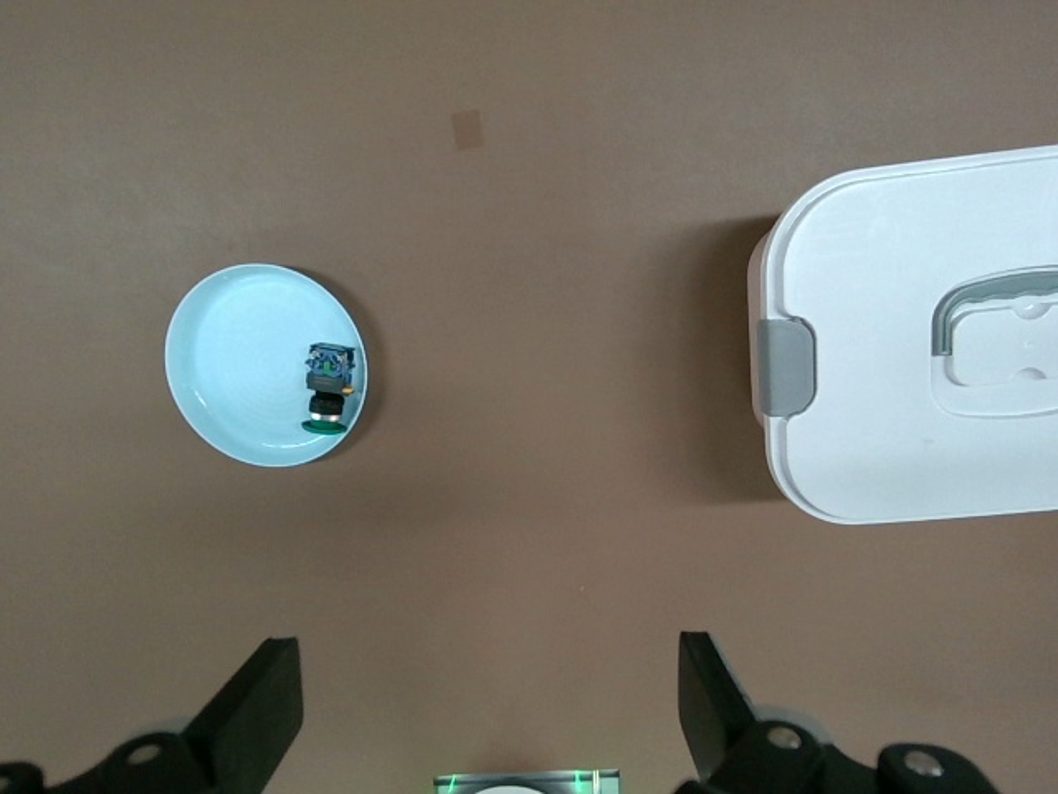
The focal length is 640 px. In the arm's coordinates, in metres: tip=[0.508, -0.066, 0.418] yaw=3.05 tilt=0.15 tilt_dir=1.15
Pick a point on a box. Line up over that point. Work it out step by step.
Box: at (924, 333)
Going straight down, the gripper lands at: (545, 362)
Error right in the image ~ 0.250 m
Error up in the image ~ 0.041 m
Image right, in the arm's axes = (cos(yaw), sin(yaw)) = (cos(3.05), sin(3.05)) = (-0.996, 0.091)
Image up, in the arm's axes = (-sin(yaw), cos(yaw)) = (-0.091, -0.996)
Move = error right * image right + error up * image up = 0.250 * (-0.996, 0.091) + 0.041 * (-0.091, -0.996) = (-0.253, -0.018) m
New position = tip + move = (0.508, -0.066) + (-0.253, -0.018) = (0.255, -0.084) m
Distance to move = sqrt((-0.253)**2 + (-0.018)**2) = 0.254 m
Already lined up (within 0.02 m)? 0.254 >= 0.02, so no
